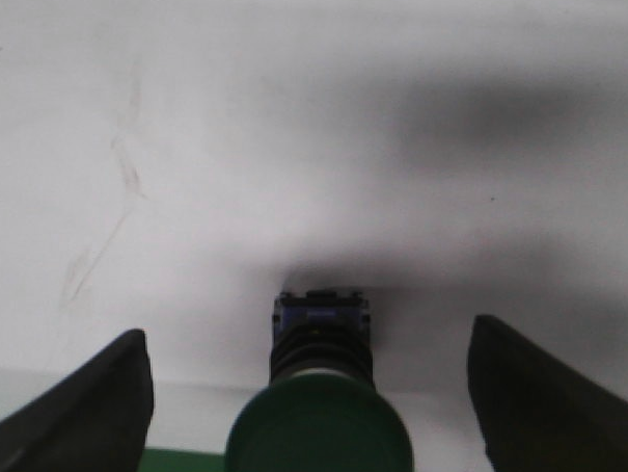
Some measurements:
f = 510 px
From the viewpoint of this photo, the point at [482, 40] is 16.6 centimeters away.
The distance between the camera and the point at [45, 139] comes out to 17.2 centimeters.
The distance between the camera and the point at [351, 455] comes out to 10.2 centimeters.
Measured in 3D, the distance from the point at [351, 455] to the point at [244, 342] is 8.3 centimeters.
